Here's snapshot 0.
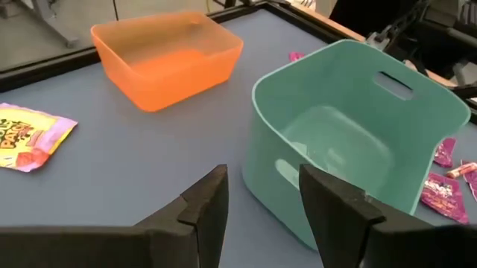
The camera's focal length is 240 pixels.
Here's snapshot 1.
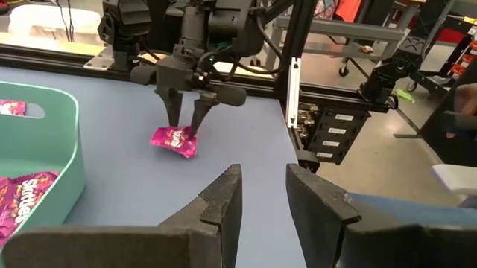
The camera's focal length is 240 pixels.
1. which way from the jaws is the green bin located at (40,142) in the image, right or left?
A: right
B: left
B: left
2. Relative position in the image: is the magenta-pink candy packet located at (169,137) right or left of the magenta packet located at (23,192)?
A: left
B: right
B: right
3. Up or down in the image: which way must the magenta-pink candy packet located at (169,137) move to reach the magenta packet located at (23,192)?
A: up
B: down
B: down
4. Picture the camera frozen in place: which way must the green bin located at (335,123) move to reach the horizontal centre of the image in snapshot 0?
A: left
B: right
A: left
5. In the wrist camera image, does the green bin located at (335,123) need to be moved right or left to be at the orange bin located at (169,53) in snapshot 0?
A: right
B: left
B: left
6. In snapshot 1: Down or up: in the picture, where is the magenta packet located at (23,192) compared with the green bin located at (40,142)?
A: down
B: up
A: down
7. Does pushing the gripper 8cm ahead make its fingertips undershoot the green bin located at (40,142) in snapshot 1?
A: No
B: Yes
B: Yes
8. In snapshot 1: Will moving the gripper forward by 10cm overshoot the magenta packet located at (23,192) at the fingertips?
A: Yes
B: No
B: No
